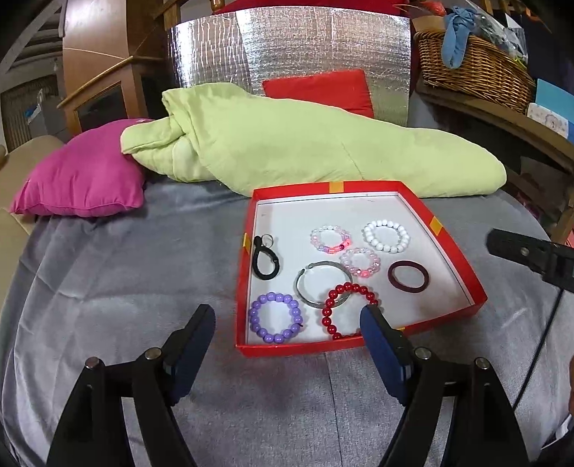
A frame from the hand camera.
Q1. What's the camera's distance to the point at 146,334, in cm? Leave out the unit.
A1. 20.5

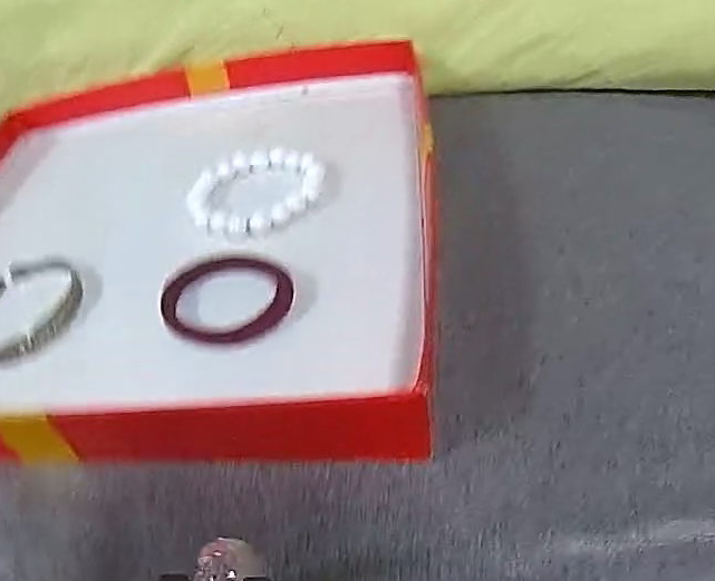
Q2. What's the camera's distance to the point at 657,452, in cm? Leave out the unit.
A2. 19.5

